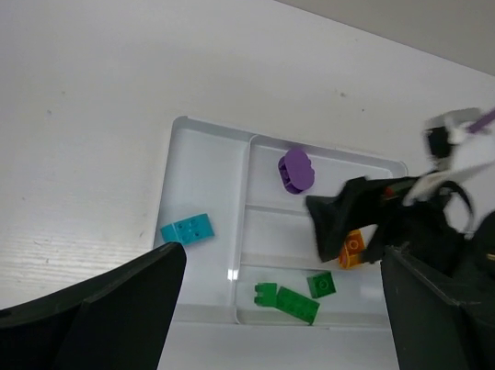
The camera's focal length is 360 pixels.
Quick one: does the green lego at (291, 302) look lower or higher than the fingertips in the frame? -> lower
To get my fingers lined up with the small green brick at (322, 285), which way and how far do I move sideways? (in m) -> 0.045 meters right
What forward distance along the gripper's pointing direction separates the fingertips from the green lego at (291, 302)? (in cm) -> around 14.3 centimeters
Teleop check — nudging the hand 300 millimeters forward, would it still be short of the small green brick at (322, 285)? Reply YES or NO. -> NO
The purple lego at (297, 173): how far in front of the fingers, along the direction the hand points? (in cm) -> around 29.5 centimeters
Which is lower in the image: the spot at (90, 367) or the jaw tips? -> the spot at (90, 367)
